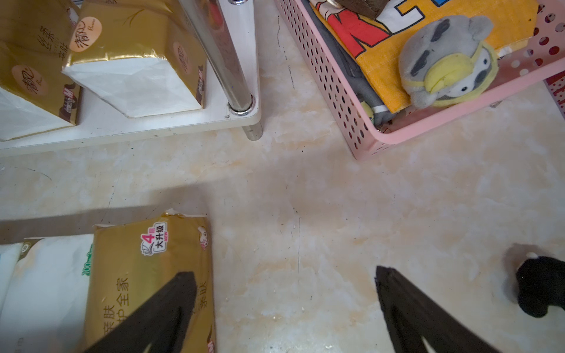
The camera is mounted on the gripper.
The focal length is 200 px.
In the gripper's forward direction, the gap from the tips to the outermost gold pack at <142, 251> measures 0.060 m.
Compared with the jaws, the outermost gold pack at <142, 251> is off to the left.
